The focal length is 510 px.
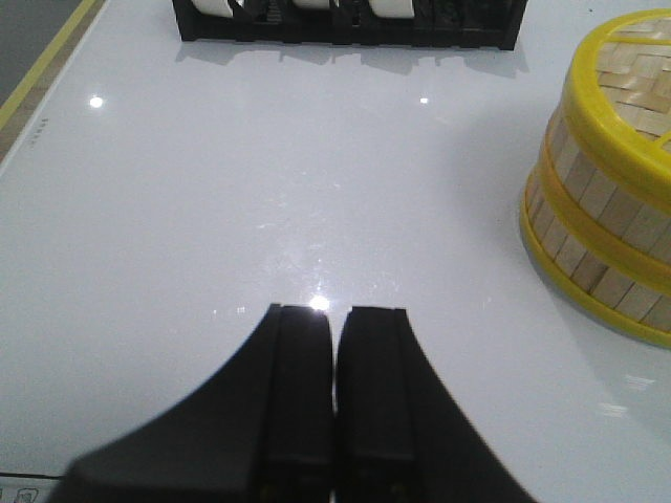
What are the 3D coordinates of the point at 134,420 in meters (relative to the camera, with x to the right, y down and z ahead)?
(-0.132, 0.126, 0.339)

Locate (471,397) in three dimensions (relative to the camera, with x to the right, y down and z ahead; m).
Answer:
(0.091, 0.115, 0.350)

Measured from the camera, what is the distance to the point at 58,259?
1.391ft

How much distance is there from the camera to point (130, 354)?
1.212 ft

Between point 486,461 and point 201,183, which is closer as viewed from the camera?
point 486,461

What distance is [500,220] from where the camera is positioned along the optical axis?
45.1cm

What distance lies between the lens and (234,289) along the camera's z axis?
40.5 centimetres

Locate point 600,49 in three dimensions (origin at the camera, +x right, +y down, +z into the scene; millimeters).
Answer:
(183, -124, 360)

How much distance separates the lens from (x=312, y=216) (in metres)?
0.46

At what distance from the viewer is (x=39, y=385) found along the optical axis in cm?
35.4

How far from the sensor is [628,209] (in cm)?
31.9

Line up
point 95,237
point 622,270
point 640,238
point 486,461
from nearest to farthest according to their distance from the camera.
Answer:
1. point 486,461
2. point 640,238
3. point 622,270
4. point 95,237

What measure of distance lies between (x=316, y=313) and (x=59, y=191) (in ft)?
1.45

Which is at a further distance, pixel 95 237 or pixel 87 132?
pixel 87 132

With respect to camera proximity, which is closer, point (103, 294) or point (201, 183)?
point (103, 294)

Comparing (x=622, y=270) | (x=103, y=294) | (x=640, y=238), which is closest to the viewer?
(x=640, y=238)

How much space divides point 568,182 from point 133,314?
331 mm

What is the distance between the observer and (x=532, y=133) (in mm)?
526

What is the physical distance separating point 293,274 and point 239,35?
0.35m

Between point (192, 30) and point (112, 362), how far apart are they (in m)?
0.42

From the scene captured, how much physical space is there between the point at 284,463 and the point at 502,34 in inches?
24.70

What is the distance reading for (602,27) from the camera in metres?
0.39

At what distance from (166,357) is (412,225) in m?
0.23
